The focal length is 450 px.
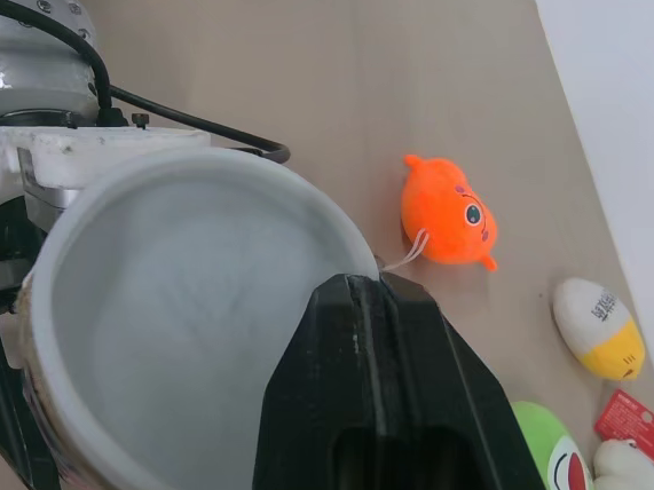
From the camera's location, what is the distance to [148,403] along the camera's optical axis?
9.3 cm

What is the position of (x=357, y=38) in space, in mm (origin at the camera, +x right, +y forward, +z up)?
(27, 394, 182)

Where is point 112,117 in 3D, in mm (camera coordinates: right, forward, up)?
(-93, 194, 55)

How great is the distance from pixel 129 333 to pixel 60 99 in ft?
0.420

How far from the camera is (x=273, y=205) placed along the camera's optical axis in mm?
107

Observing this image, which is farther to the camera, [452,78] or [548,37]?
[548,37]

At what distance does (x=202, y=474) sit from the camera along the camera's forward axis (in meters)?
0.089

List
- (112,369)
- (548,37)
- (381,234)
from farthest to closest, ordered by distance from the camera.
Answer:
(548,37), (381,234), (112,369)

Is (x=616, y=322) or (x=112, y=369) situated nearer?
(x=112, y=369)

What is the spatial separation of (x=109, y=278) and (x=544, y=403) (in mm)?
369

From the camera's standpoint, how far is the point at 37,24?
0.170m

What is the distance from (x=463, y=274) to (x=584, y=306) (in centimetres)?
12.5

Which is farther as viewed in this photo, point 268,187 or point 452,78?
point 452,78

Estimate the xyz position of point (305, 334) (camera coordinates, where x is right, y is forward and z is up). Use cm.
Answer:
(-0.3, 7.1, -1.4)

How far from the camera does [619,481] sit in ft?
1.171

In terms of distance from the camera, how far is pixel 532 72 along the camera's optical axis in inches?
22.56

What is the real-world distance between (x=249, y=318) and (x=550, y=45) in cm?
74.6

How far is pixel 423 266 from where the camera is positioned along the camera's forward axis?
338 millimetres

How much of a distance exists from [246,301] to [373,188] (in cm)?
24.3

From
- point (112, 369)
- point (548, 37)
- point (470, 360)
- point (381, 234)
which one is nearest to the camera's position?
point (470, 360)

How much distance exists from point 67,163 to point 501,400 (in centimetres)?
11.2

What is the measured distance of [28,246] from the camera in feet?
0.525

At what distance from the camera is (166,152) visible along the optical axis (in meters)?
0.093
